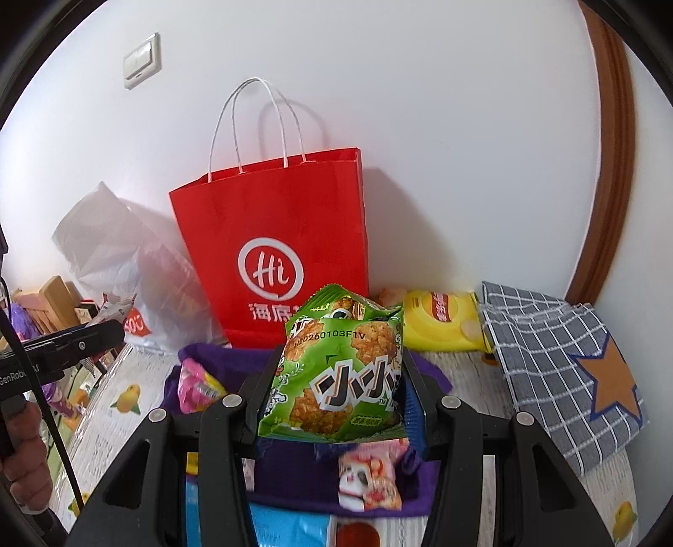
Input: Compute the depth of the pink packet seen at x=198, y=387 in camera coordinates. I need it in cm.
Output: Approximately 25.6 cm
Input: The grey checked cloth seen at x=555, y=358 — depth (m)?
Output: Approximately 0.283 m
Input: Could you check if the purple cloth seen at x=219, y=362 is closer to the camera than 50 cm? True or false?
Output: True
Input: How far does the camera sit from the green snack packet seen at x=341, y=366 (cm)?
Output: Approximately 7.8 cm
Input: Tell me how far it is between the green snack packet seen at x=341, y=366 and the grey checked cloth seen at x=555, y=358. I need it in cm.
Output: Approximately 39.4 cm
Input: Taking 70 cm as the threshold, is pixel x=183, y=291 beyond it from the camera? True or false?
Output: False
